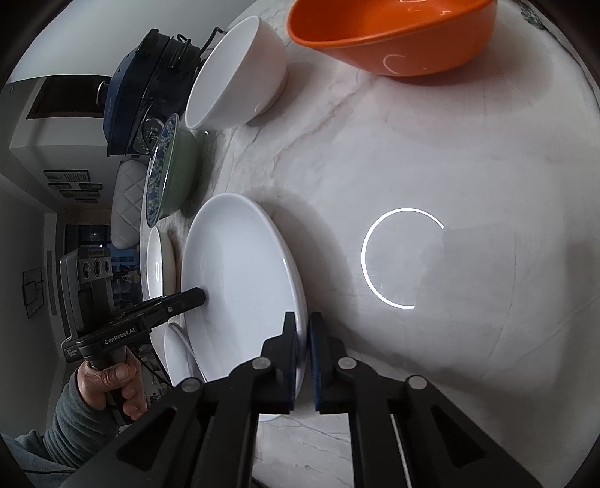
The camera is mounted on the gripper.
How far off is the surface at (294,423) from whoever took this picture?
14.2 centimetres
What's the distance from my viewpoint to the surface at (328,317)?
12.1 centimetres
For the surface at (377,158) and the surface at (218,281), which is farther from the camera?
the surface at (218,281)
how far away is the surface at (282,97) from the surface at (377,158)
10.3 centimetres
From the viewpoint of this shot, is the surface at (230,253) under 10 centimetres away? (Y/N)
N
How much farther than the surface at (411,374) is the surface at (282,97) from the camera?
5.7 centimetres
